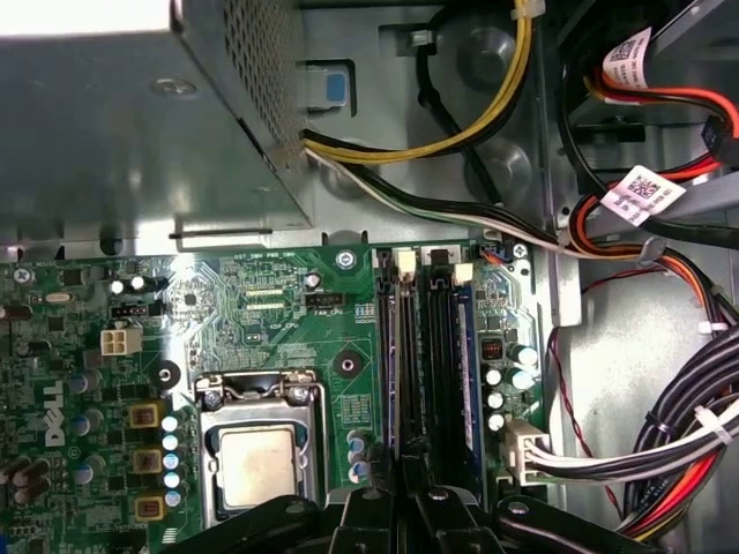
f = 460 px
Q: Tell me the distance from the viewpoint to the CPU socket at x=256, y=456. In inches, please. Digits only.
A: 7.2
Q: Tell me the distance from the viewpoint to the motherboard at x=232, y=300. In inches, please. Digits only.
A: 7.5
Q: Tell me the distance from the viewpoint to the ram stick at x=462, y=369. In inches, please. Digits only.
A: 6.8
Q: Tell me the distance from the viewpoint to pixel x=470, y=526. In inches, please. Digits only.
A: 3.3
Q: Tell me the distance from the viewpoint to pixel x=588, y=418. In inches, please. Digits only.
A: 8.1
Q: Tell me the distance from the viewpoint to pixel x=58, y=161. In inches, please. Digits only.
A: 3.6
